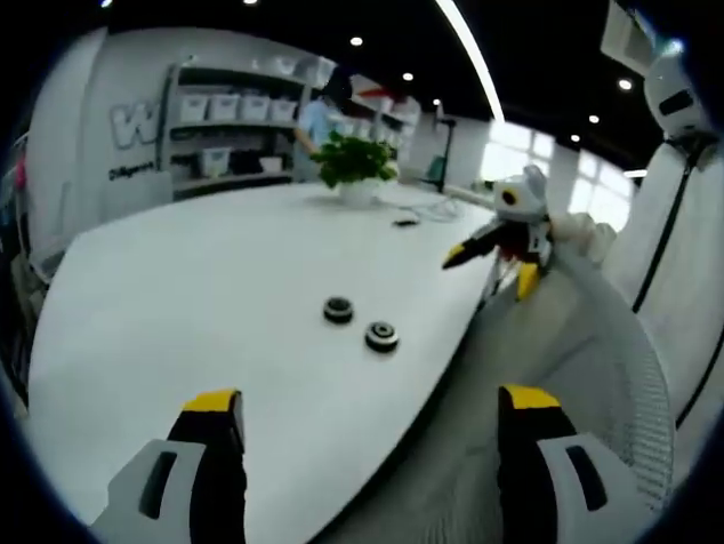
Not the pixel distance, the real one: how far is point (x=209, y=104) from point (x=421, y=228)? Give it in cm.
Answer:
Approx. 212.5 cm.
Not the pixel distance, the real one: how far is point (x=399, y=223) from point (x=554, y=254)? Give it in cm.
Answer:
Approx. 55.6 cm.
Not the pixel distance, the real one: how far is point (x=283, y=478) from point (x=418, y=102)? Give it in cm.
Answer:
Approx. 547.9 cm.
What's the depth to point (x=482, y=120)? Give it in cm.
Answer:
Approx. 394.1 cm.
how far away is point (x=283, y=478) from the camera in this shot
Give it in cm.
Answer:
Approx. 13.7 cm.
